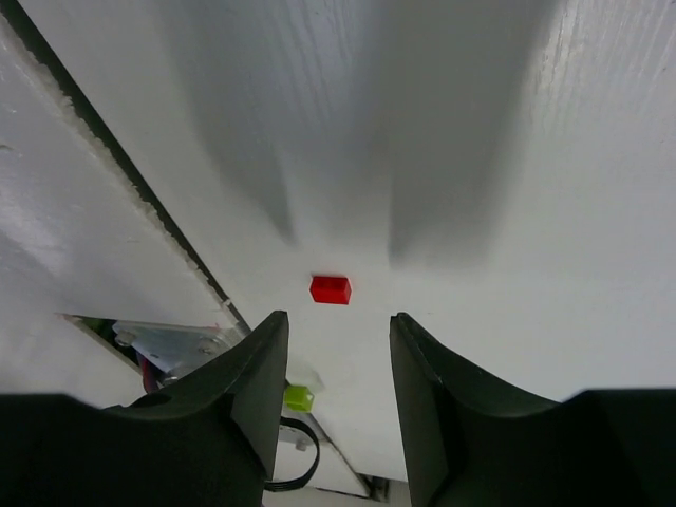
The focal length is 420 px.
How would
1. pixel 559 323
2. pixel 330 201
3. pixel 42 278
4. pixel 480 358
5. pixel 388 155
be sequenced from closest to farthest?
1. pixel 388 155
2. pixel 330 201
3. pixel 559 323
4. pixel 480 358
5. pixel 42 278

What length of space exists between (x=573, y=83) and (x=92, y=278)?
8.95 inches

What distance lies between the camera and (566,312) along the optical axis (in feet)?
0.539

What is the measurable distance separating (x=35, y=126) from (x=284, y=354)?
0.375 feet

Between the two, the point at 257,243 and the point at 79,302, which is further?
the point at 79,302

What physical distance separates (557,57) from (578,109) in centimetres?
1.5

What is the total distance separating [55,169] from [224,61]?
8.9cm

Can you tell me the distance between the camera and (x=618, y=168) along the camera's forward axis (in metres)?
0.111

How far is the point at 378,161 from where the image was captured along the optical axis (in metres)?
0.127

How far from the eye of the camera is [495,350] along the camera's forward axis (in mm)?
198

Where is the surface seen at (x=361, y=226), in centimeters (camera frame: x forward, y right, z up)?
(15.2, 0.6, 1.2)

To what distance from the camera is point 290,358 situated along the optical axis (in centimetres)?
25.9

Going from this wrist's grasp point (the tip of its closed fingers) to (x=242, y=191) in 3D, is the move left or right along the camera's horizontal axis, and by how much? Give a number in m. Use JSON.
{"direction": "left", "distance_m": 0.035}

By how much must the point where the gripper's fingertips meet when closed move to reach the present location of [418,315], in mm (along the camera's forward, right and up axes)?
(40, 36, -4)

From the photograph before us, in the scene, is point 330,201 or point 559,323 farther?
point 559,323

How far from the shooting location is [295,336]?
0.233 meters

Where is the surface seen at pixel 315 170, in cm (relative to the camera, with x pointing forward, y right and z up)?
(13.6, -1.0, 2.9)

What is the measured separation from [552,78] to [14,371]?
0.470 m

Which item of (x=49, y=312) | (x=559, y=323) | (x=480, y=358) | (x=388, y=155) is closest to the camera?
(x=388, y=155)

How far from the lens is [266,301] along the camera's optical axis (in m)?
0.210

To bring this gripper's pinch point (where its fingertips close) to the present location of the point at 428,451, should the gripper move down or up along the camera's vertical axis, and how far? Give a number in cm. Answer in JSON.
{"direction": "down", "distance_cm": 1.9}

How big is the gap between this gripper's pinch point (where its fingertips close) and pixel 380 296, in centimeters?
4.0

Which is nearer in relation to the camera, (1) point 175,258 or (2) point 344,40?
(2) point 344,40

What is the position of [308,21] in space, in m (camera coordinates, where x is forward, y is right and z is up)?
(0.099, -0.009, 0.057)

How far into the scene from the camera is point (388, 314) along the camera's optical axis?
0.637 feet

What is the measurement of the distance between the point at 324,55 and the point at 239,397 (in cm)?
8.4

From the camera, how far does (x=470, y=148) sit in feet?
0.383
